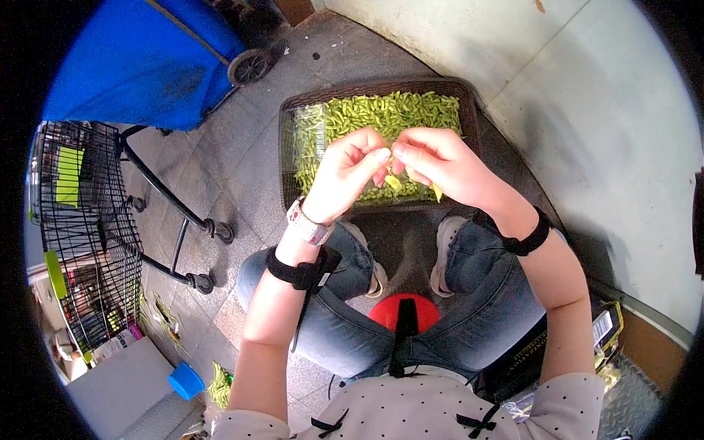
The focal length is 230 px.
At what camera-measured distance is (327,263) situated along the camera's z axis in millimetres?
310

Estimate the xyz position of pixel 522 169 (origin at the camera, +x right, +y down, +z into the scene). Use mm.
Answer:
(570, -206, 673)

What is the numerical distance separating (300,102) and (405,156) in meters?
0.636

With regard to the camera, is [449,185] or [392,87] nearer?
[449,185]

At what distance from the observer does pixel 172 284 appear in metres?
0.946

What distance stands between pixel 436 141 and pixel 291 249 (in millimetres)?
188

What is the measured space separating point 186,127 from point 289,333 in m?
1.246

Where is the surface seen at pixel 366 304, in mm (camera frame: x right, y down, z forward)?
(-6, 282, 771)

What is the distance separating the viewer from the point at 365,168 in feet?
0.674

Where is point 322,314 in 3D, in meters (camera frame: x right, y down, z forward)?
(-0.076, 0.150, 0.352)

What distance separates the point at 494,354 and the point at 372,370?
10.03 inches

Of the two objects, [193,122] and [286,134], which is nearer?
[286,134]

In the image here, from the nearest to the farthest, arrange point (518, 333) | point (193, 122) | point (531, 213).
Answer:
1. point (531, 213)
2. point (518, 333)
3. point (193, 122)

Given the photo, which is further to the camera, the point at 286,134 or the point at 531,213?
the point at 286,134

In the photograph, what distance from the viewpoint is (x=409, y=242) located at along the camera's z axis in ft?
2.384

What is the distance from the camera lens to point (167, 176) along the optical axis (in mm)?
884

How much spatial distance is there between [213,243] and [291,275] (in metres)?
0.851

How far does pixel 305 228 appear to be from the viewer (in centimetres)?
23.3

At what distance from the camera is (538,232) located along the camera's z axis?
0.193 metres

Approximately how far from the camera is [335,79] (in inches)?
28.00

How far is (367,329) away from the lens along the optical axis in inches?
16.78

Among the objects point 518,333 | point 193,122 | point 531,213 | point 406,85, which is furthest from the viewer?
point 193,122

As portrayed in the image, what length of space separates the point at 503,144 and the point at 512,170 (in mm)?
100
